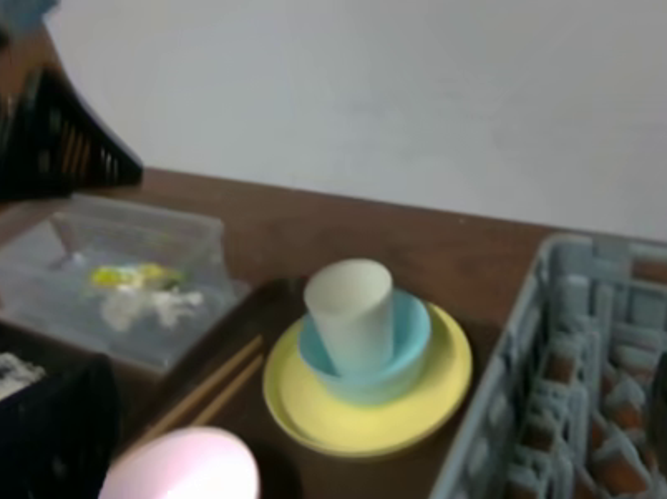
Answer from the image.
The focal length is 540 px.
Query: I'm teleoperating. How do I nudge the gripper in its own frame to get to the round yellow plate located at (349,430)?
Result: 0.023 m to the left, 0.279 m down, 0.250 m forward
Query: To get my fingers lined up with the white cup, which way and how far do I move sideways?
Result: 0.025 m to the left
Query: Say how far the tool tip is from the light blue bowl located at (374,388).
Result: ~0.354 m
Query: How far ahead of the fingertips is the white cup, measured along the gripper's pointing direction?
Result: ~0.332 m
